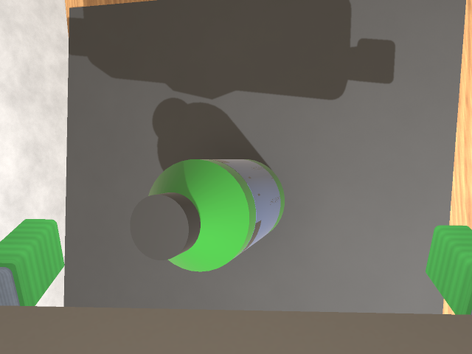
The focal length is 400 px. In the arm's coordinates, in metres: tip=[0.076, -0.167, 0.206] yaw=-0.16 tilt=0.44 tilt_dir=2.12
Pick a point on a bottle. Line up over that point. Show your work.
Bottle: at (207, 212)
Spot straight below the gripper: (321, 192)
Error right in the picture ~ -0.041 m
Error up in the picture ~ -0.003 m
Picture right, in the arm's axes = (cos(yaw), sin(yaw)) = (cos(-0.16), sin(-0.16)) = (0.987, -0.159)
Picture up, in the arm's axes = (-sin(yaw), cos(yaw)) = (0.159, 0.987)
Move = error right * picture right + error up * picture up = -0.041 * (0.987, -0.159) + (-0.003) * (0.159, 0.987) = (-0.041, 0.004) m
New position = tip + move = (0.076, -0.167) + (-0.041, 0.004) = (0.035, -0.163) m
Length of the move = sqrt((-0.041)**2 + 0.004**2) = 0.041 m
Already lined up (within 0.02 m)? 0.041 >= 0.02, so no
